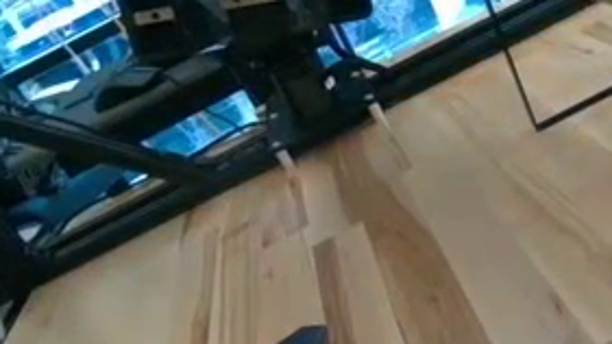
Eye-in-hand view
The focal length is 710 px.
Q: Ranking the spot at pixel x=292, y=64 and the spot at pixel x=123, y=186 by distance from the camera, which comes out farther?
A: the spot at pixel x=123, y=186
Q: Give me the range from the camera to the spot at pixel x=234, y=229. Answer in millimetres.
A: 667 mm
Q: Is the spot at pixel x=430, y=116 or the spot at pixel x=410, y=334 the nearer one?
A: the spot at pixel x=410, y=334
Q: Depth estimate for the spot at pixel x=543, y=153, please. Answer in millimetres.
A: 502 mm
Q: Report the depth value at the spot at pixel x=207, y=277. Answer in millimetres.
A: 602 mm
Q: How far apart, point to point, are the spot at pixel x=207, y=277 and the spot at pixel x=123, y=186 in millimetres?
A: 319 mm
